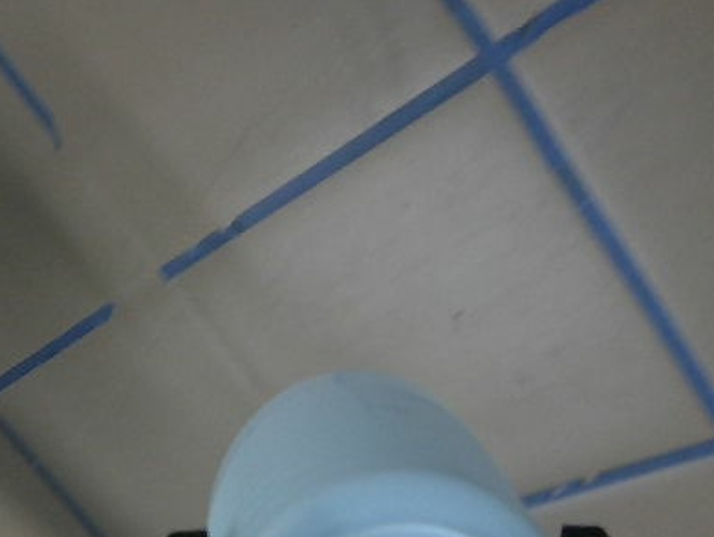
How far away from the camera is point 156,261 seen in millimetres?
485

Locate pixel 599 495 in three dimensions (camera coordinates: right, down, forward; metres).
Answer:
(0.132, 0.124, 0.472)

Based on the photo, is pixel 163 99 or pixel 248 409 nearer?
pixel 163 99

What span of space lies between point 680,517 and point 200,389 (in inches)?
11.00

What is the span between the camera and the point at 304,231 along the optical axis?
0.451 metres

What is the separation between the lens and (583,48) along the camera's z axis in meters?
0.377

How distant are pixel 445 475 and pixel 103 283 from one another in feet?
1.279

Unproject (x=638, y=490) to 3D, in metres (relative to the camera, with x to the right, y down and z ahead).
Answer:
(0.150, 0.119, 0.463)

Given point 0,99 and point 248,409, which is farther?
point 248,409

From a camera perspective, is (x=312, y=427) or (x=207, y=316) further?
(x=207, y=316)

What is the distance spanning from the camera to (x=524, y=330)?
44.2 cm

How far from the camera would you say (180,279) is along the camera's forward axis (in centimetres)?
48.6

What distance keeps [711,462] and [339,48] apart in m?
0.282

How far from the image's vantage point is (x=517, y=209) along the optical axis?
16.38 inches

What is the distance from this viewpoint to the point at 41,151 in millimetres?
474

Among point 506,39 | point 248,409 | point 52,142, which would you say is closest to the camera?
point 506,39

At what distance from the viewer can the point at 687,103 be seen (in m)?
0.375

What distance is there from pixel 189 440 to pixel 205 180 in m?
0.178

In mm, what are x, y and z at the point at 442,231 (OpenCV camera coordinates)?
(43, -18, 431)

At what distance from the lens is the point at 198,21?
417 millimetres

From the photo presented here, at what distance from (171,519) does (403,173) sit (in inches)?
11.82

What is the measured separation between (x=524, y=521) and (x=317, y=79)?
0.996 feet

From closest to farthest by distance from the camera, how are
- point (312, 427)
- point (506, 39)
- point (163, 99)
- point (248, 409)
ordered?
point (312, 427), point (506, 39), point (163, 99), point (248, 409)
